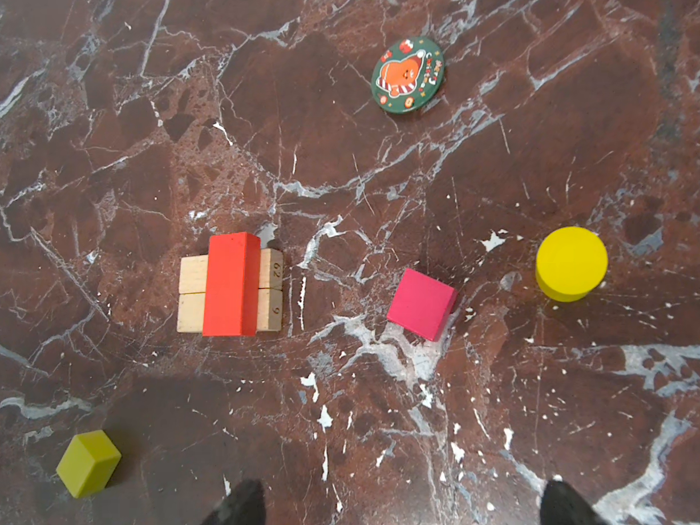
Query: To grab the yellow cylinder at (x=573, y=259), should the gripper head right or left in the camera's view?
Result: Right.
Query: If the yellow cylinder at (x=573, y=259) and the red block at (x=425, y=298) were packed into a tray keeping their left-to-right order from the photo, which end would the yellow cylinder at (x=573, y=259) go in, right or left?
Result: Right.
